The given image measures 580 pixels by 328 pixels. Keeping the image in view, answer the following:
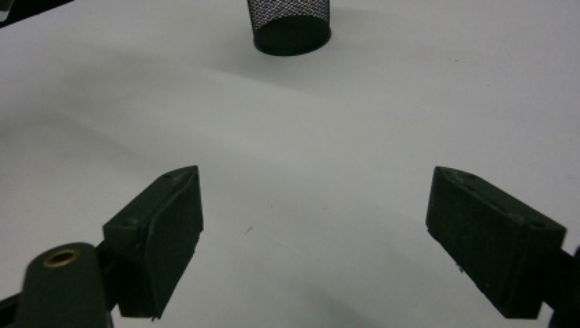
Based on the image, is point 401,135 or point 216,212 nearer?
point 216,212

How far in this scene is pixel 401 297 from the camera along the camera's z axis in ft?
0.441

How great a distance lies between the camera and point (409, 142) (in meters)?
0.198

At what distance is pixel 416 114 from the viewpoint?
21.6cm

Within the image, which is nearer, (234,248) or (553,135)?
(234,248)

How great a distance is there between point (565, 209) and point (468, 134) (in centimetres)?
6.6

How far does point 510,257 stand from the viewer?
6.5cm

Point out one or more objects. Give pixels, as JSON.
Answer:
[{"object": "mesh cup", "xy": [290, 23]}]

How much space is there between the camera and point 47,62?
343mm

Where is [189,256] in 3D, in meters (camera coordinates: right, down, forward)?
(-0.028, 0.026, 0.084)

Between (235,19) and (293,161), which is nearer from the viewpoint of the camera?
(293,161)

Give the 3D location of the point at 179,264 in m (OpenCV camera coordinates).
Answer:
(-0.029, 0.026, 0.077)

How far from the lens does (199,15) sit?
0.391 meters

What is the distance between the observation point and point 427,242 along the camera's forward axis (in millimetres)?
150

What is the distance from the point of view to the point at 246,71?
28.2 centimetres

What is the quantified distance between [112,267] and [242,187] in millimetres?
127

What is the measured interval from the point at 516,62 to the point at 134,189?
31.4 centimetres

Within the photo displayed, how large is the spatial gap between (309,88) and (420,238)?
15.2 cm
